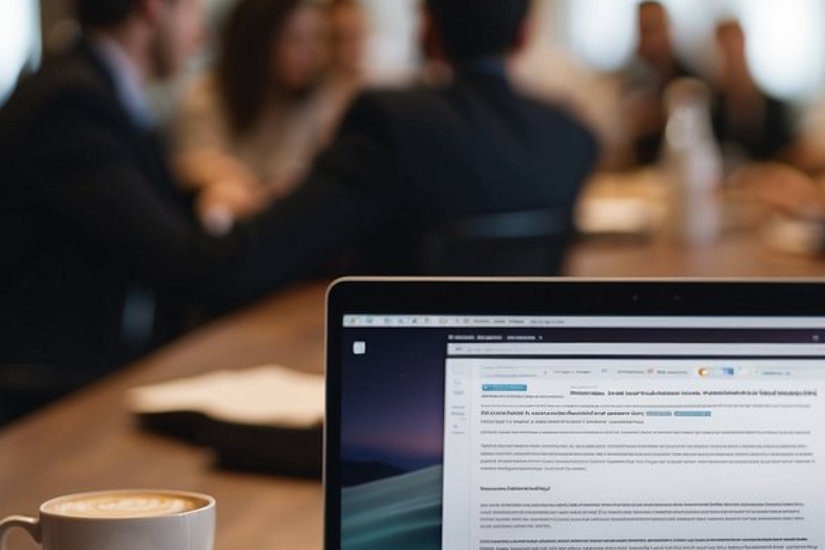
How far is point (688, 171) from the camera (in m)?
3.37
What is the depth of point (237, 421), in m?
1.51
